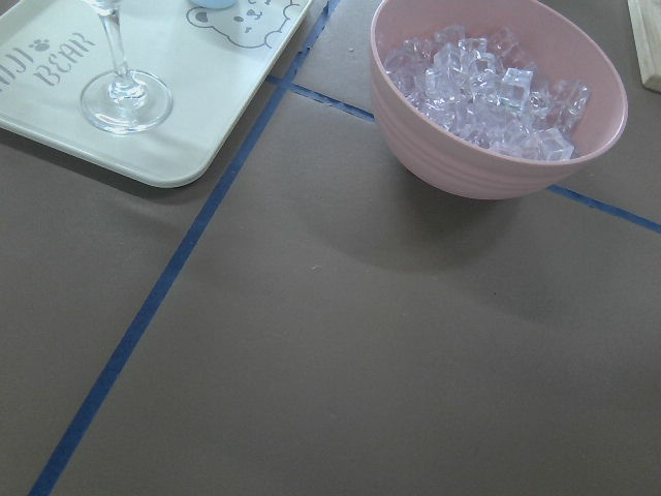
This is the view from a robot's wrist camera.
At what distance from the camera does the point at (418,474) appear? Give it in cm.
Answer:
Approximately 29.0 cm.
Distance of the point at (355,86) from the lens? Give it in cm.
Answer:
Approximately 45.3 cm.
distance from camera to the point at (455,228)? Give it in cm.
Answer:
Approximately 38.9 cm.
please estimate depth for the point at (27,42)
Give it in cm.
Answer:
Approximately 40.7 cm.
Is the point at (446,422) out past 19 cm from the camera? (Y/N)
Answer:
Y.
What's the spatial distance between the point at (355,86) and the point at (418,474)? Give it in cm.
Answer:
Approximately 33.4 cm.
